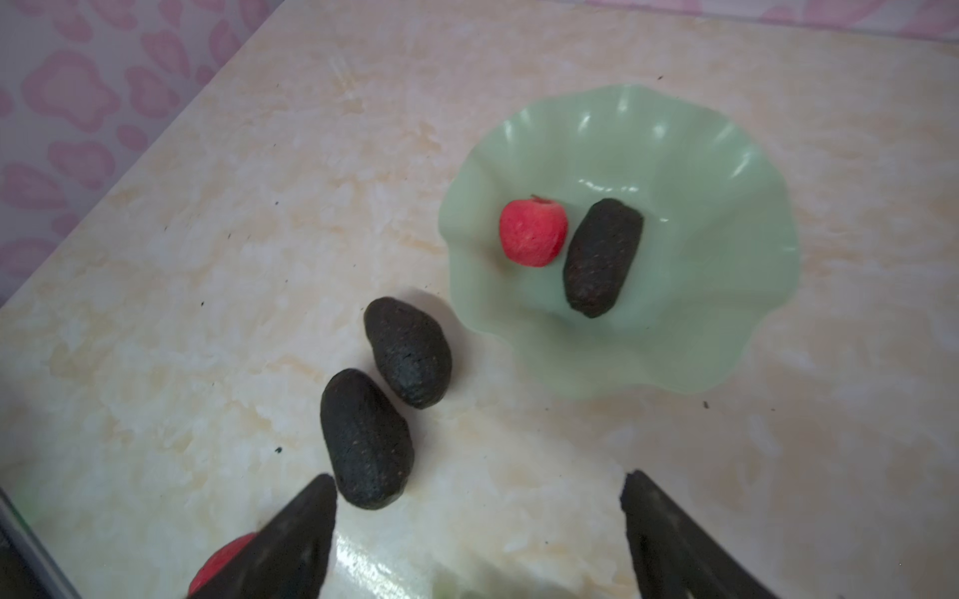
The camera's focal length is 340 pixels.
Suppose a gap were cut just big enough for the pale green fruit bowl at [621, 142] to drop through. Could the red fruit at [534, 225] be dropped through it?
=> yes
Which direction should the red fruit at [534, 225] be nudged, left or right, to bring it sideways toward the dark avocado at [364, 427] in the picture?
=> left
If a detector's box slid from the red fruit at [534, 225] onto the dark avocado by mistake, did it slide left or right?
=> left
